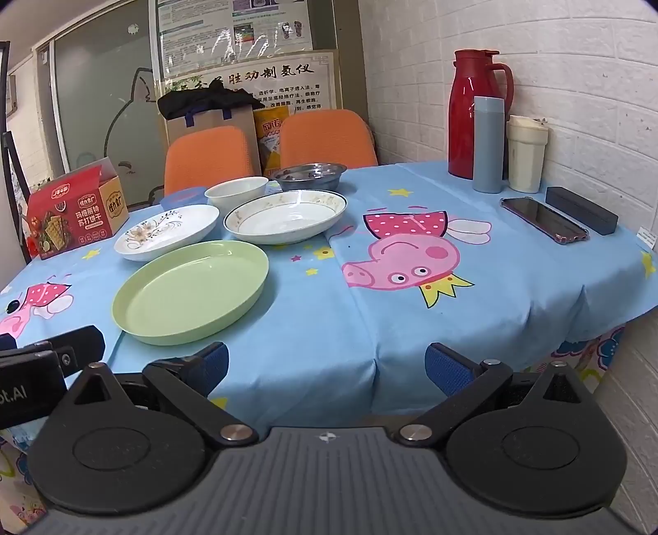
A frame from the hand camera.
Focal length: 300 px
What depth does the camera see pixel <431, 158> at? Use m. It's about 0.958 metres away.
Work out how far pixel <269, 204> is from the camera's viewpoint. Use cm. Estimated at 48.4 centimetres.
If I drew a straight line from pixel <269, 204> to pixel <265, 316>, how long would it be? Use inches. Approximately 10.4 inches.
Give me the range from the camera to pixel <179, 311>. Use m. The camera is 0.280 metres from pixel <179, 311>.
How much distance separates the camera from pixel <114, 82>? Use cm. That's 113.0 centimetres.
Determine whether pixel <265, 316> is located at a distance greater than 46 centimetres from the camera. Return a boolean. False
